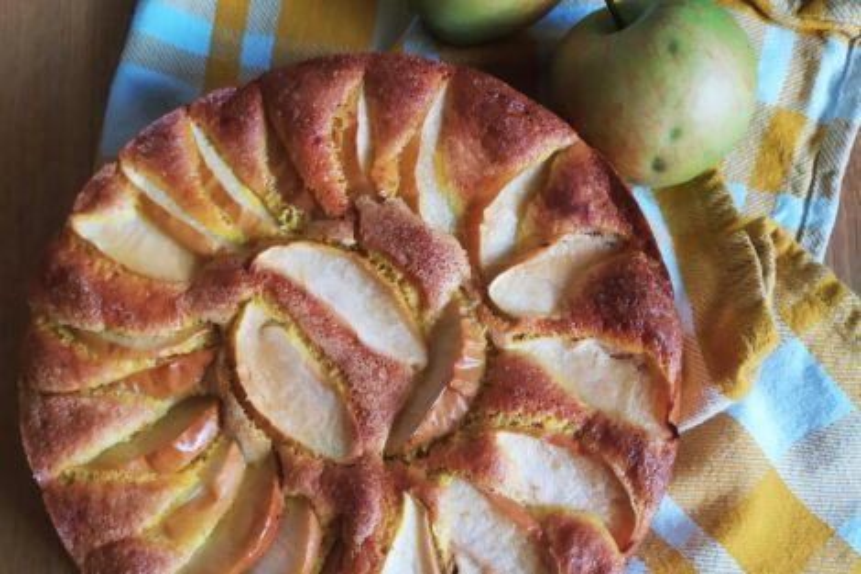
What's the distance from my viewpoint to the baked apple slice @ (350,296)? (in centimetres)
About 64.8 centimetres.
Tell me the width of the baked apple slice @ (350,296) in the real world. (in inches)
About 0.9 inches.
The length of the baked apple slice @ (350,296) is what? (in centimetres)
About 6.7 centimetres.
